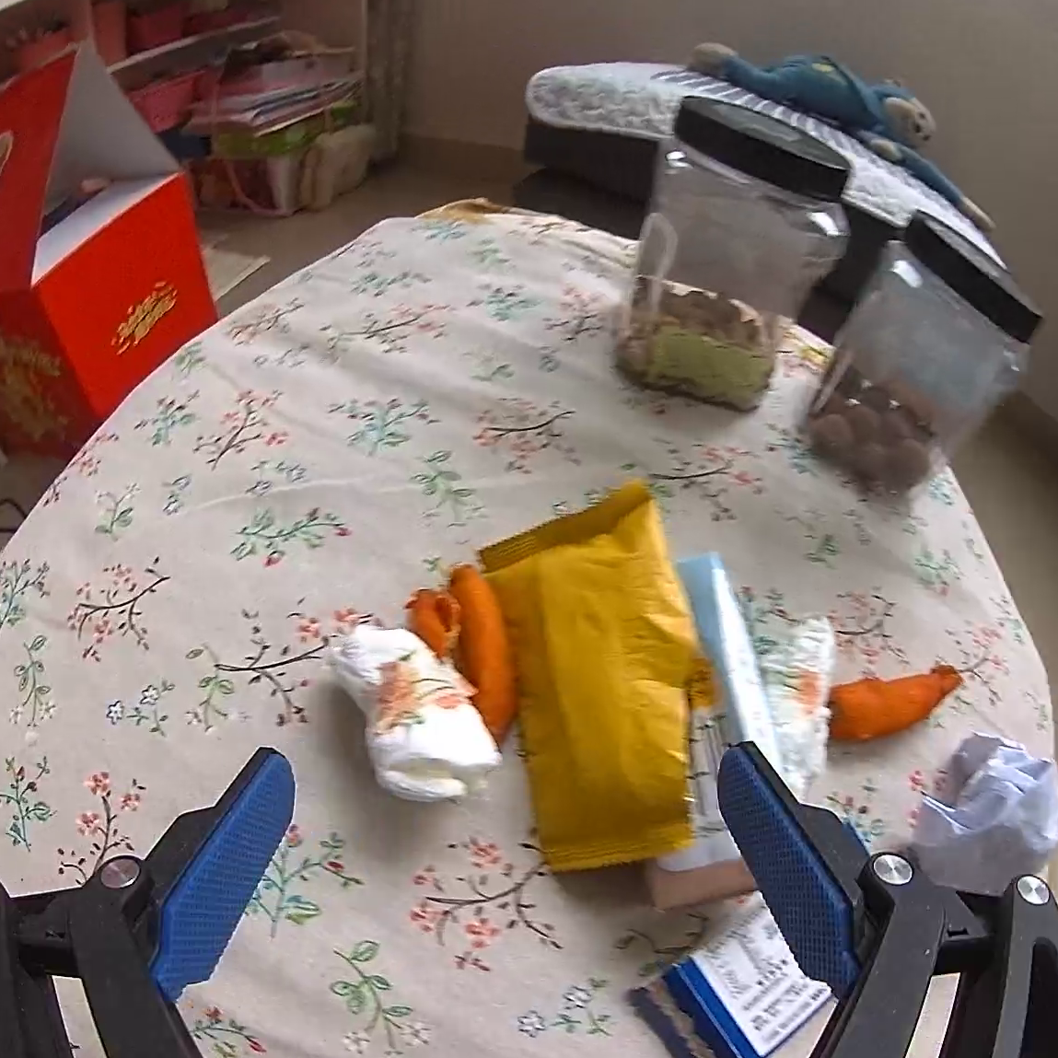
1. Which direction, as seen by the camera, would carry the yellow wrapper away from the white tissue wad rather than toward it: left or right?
right
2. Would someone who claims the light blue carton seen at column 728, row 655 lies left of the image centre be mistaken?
yes
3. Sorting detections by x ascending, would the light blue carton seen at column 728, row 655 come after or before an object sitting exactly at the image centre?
after
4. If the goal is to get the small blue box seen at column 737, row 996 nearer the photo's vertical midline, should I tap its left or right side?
right
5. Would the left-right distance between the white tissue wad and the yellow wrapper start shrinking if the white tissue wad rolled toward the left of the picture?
no
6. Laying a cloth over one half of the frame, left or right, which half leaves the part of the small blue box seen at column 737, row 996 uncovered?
left
